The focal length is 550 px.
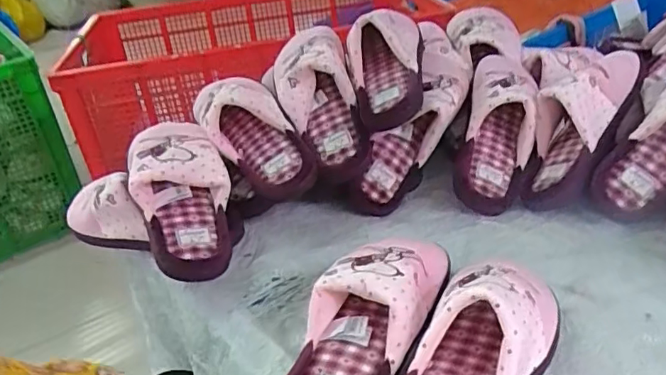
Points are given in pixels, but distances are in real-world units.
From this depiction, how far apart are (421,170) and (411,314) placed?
29.9 cm

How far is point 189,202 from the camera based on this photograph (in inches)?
23.21

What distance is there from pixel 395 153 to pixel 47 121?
3.654 feet

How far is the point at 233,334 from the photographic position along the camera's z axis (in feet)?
1.692

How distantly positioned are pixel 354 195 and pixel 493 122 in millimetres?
198

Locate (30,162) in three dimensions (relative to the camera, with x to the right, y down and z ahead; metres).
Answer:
(-0.780, -0.063, 1.428)

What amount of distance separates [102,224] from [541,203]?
1.636ft

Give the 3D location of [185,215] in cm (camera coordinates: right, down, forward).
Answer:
(-15.4, 2.9, 57.9)

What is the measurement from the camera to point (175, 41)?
5.990ft

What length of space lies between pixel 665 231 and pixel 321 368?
385 mm

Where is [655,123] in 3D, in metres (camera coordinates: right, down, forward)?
(0.348, -0.069, 0.599)

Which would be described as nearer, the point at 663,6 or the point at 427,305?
the point at 427,305

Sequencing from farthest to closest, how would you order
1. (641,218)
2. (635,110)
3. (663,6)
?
(663,6) > (635,110) > (641,218)

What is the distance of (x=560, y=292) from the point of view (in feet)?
1.699

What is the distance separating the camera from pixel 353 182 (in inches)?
25.86

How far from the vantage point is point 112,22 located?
163.1 centimetres

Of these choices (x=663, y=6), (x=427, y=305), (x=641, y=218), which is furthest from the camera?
(x=663, y=6)

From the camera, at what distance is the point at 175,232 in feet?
1.837

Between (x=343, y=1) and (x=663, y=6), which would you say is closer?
(x=663, y=6)

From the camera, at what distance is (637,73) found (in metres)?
0.667

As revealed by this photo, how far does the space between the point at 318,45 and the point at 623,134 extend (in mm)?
381

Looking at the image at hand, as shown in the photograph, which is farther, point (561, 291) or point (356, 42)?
point (356, 42)

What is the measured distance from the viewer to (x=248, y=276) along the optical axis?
0.581m
